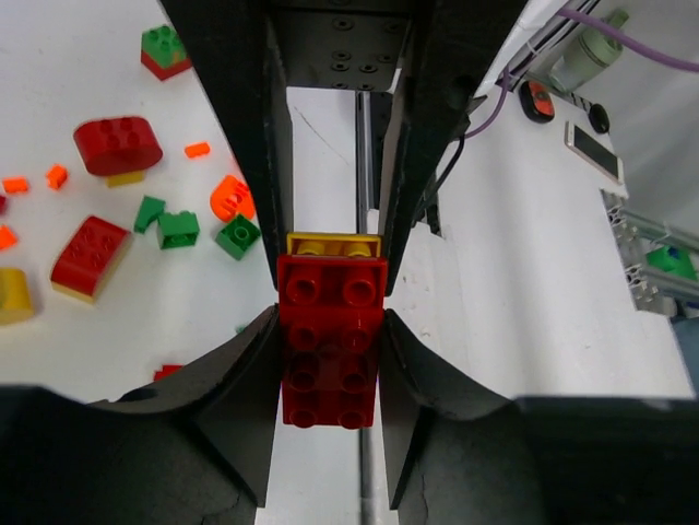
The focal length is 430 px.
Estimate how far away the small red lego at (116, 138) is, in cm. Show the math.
Real span ≈ 4.5 cm
Edges: (113, 119), (123, 172)
Span in the image = √((123 − 113)² + (172 − 119)²) = 54 px
Depth = focal length × real span ÷ span in the image = 430 × 4.5 ÷ 54 = 35.8 cm
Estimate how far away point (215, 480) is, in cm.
7.3
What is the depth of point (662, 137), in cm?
85.7
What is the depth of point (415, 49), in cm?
10.6
